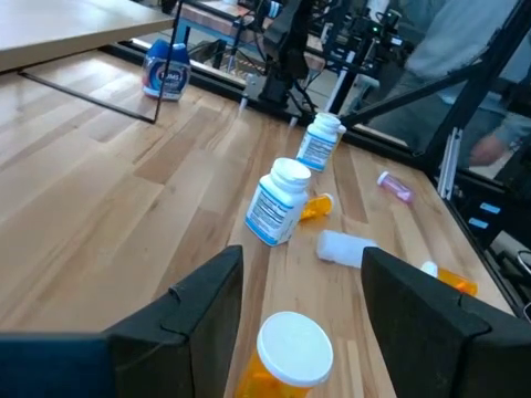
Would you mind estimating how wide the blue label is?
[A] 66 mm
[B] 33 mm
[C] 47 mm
C
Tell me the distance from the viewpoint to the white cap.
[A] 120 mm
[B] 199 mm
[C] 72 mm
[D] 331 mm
B
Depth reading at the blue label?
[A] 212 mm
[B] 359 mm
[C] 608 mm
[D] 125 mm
B
